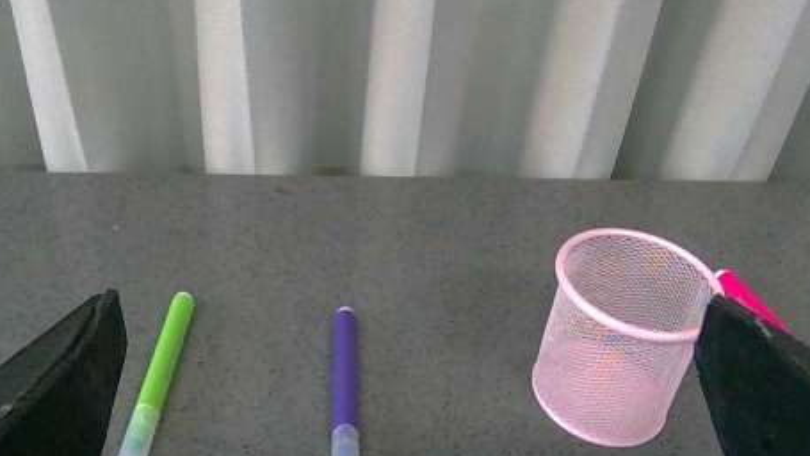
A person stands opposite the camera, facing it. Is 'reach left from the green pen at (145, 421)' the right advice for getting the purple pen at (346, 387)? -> yes
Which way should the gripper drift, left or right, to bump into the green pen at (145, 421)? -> left
